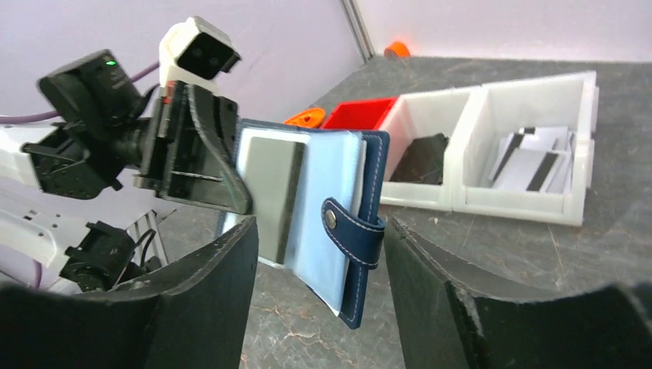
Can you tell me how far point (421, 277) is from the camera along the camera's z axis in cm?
9.2

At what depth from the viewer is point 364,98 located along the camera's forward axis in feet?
2.46

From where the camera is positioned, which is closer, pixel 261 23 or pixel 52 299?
pixel 52 299

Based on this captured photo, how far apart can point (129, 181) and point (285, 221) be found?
0.68 meters

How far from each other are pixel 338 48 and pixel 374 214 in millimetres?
855

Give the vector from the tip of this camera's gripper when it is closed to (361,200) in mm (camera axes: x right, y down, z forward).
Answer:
(21, -9, 20)

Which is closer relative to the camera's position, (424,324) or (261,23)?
(424,324)

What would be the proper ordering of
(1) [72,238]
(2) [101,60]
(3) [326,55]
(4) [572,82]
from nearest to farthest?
(2) [101,60] → (4) [572,82] → (1) [72,238] → (3) [326,55]

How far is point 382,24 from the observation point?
0.86 m

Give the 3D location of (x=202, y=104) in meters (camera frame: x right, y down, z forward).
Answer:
(-0.102, -0.068, 0.278)

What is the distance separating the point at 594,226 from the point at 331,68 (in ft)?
2.47

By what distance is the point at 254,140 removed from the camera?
0.25 m

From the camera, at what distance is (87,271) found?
44.5 centimetres

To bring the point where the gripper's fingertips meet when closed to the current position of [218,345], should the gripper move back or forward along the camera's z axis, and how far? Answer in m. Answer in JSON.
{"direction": "back", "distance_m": 0.058}

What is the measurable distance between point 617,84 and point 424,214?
1.056ft

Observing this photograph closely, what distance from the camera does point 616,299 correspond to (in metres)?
0.04

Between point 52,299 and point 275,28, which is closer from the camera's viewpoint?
point 52,299

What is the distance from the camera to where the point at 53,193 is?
0.35 meters

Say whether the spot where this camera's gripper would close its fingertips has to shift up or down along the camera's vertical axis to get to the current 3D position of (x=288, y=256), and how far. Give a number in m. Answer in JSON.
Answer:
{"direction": "down", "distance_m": 0.032}

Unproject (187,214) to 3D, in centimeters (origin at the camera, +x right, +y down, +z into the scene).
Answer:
(-29.4, 6.1, 71.1)

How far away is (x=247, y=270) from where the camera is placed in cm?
12.4

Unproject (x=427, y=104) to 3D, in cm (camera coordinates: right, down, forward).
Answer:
(15.4, -12.1, 49.3)

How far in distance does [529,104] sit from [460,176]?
0.15 m

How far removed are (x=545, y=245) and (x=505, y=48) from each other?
0.46 meters

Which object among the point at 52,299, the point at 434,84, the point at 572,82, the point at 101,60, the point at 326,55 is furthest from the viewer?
the point at 326,55

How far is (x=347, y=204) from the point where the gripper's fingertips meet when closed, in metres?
0.03

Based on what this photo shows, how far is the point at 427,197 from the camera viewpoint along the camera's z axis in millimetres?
399
